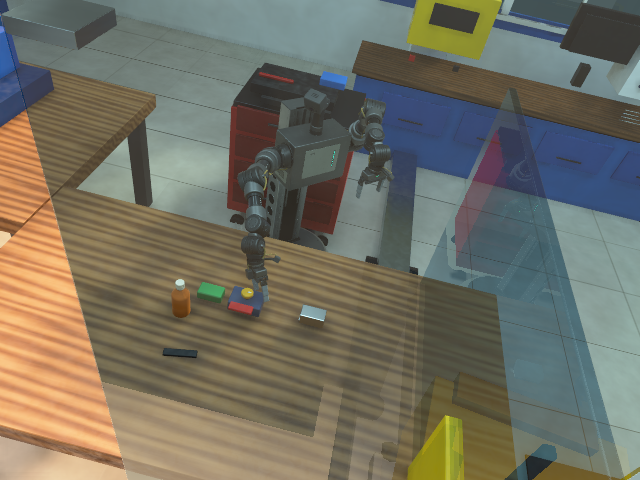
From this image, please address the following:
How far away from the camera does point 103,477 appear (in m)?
2.175

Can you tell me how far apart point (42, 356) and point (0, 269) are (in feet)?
1.551

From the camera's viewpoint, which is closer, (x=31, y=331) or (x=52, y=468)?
(x=31, y=331)

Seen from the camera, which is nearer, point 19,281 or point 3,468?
point 19,281

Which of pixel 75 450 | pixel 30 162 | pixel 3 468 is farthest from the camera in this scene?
pixel 30 162

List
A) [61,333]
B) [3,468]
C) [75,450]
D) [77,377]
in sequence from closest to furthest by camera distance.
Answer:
[75,450], [77,377], [61,333], [3,468]

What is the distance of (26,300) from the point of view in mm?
1804

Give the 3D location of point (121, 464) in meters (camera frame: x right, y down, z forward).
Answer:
(-0.614, 0.694, 1.493)

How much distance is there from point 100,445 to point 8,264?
887mm

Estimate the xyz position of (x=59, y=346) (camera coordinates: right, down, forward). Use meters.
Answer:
(-0.912, 0.373, 1.691)

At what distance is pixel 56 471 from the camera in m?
2.162

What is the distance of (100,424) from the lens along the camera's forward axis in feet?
4.988

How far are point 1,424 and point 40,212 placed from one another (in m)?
0.995

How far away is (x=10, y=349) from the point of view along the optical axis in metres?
1.653

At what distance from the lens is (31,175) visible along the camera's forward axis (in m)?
2.294

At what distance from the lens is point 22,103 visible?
263.9 centimetres

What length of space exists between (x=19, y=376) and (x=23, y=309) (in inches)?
11.25

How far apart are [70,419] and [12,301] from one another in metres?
0.562

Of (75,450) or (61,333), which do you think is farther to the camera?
(61,333)

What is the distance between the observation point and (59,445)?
4.873 ft

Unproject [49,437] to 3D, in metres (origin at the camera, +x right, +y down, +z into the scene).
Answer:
(-0.823, 0.601, 1.468)

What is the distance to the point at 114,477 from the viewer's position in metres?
2.183

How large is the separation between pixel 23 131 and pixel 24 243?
85.6 cm
